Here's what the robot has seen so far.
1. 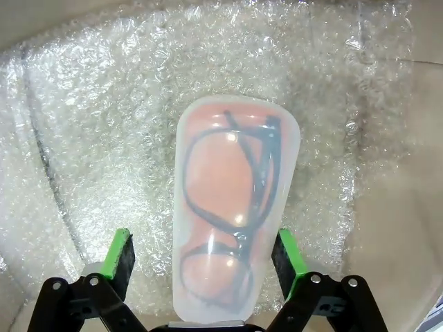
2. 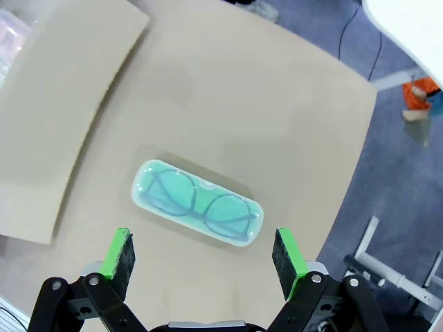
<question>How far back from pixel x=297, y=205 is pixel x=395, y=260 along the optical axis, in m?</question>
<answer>0.982</answer>
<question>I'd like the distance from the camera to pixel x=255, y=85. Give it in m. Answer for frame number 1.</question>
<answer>0.131</answer>
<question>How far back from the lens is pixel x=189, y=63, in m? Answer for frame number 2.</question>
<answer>0.301</answer>
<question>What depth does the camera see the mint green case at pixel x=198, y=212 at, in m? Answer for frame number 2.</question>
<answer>0.287</answer>
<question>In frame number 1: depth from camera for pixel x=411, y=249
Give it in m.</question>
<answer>0.108</answer>
